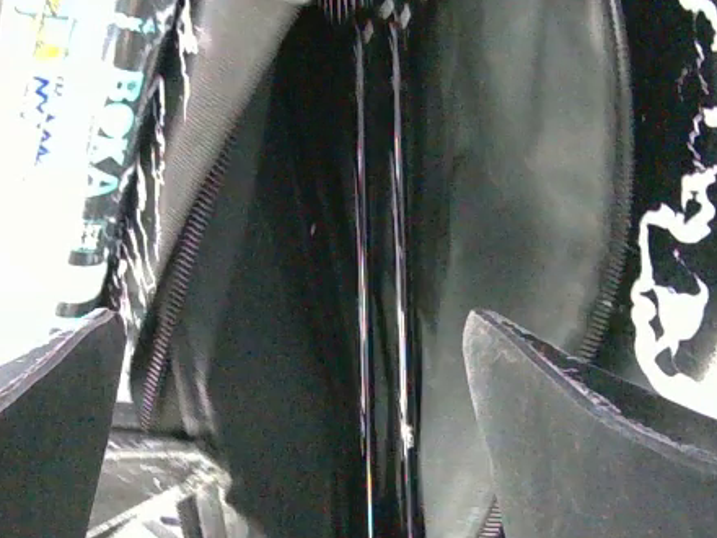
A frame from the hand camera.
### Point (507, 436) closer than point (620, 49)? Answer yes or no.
Yes.

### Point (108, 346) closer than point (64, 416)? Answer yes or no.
No.

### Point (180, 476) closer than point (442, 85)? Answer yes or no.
Yes.

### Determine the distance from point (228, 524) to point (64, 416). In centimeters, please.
9.8 cm.

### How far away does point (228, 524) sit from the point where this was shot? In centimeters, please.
19.0 cm.

